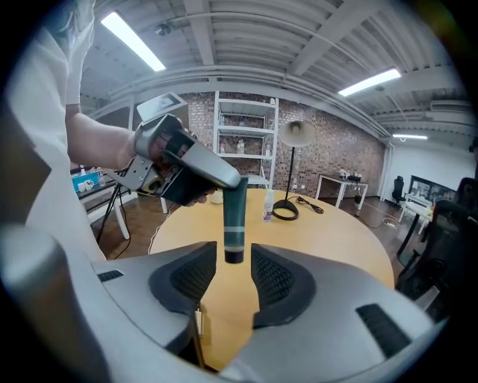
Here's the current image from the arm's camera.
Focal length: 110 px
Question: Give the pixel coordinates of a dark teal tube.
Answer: (234, 217)

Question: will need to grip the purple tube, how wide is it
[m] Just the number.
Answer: Purple tube not found.

